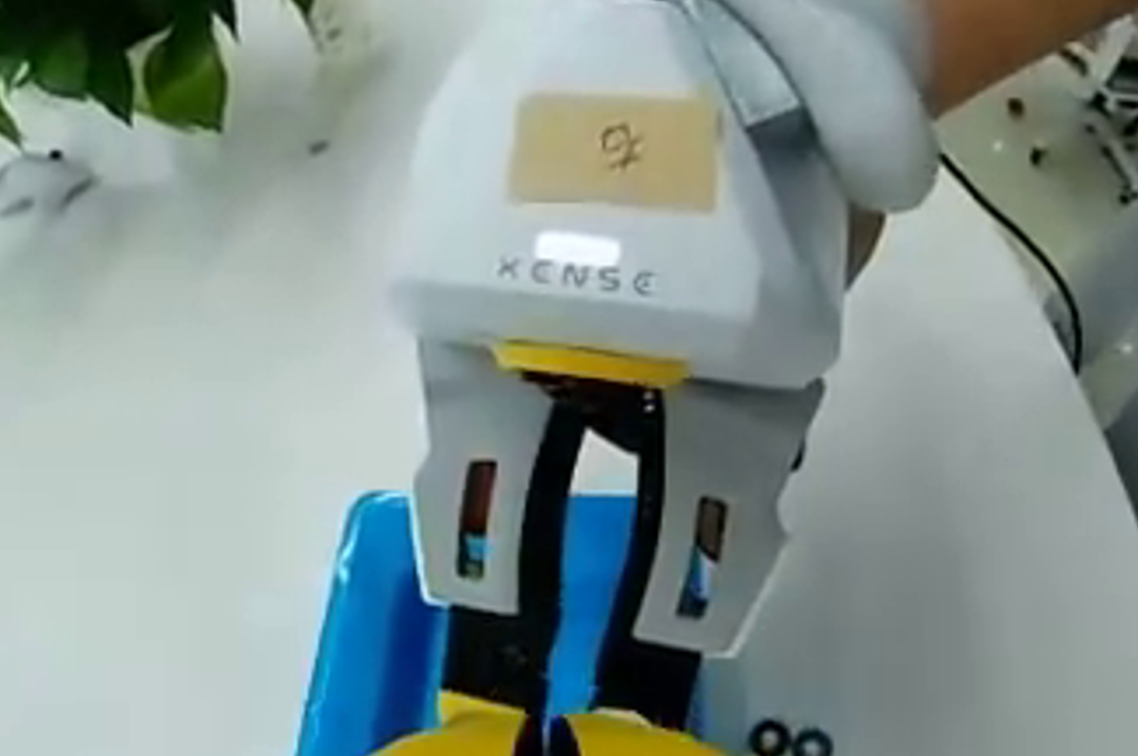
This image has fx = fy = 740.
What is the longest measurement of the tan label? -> Judging from the image, the tan label is about 1 inch long.
